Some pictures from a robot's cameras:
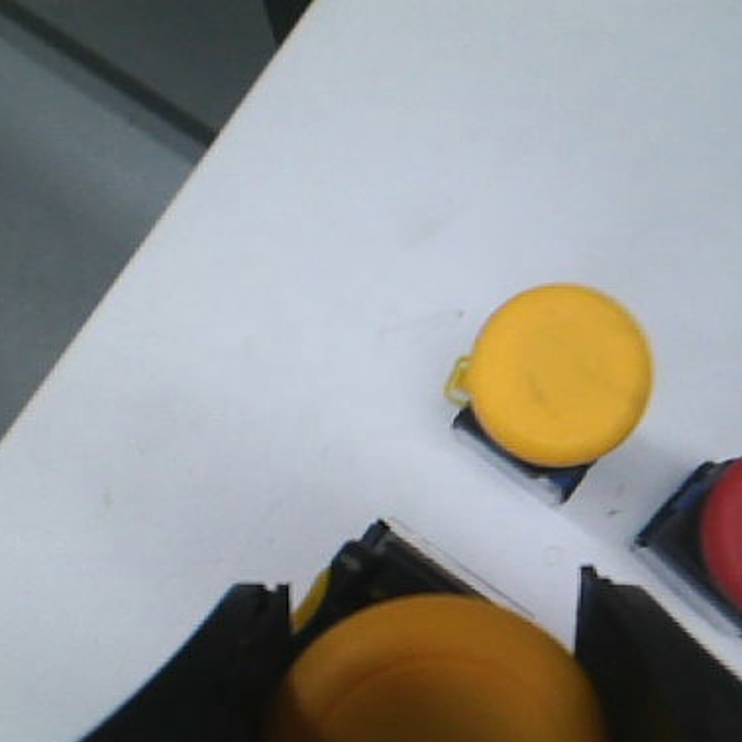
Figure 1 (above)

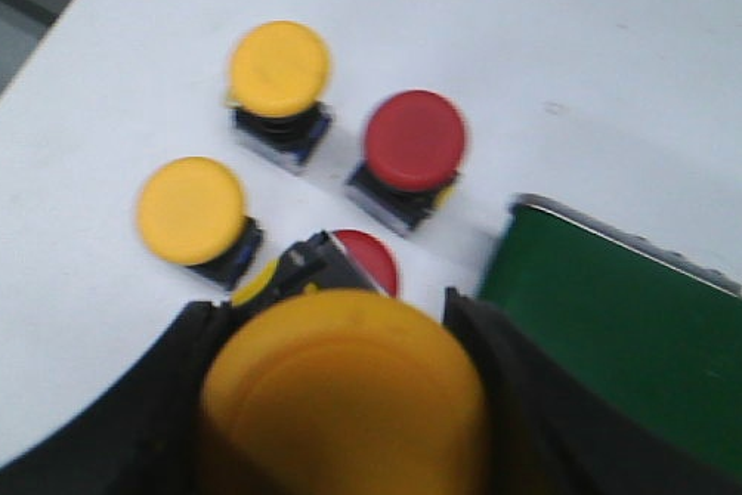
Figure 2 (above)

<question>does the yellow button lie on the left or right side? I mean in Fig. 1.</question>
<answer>right</answer>
